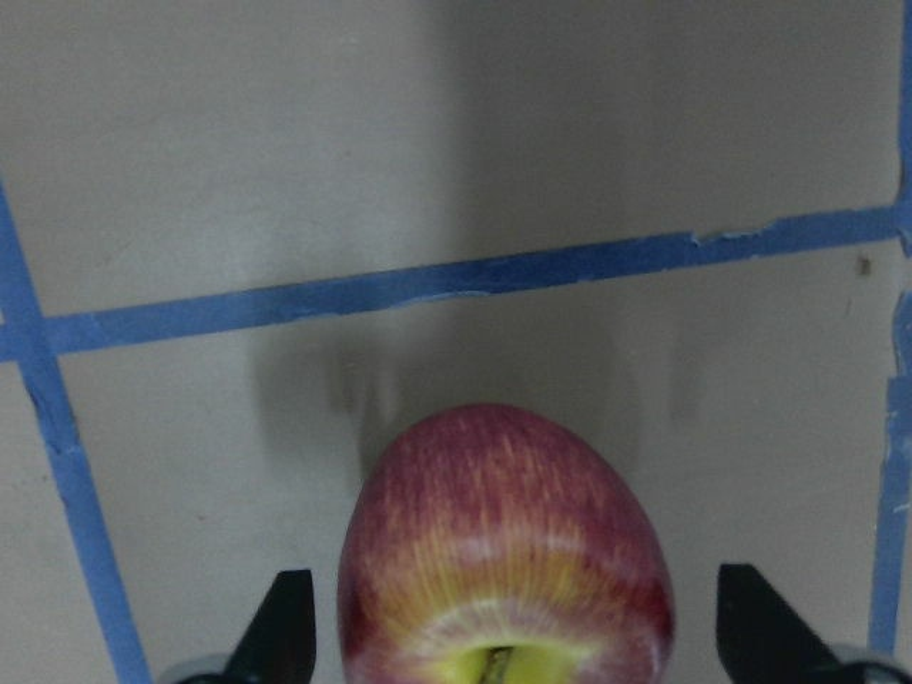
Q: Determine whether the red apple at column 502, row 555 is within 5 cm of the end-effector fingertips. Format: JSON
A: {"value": true}
